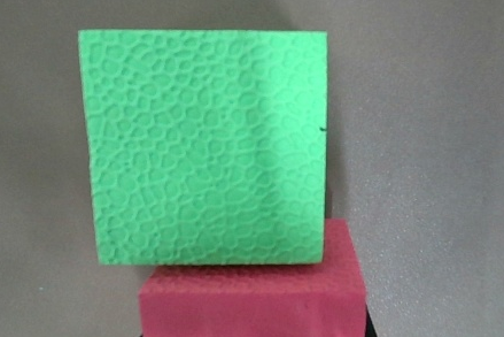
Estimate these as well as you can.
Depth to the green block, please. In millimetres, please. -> 112
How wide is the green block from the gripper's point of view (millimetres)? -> 60
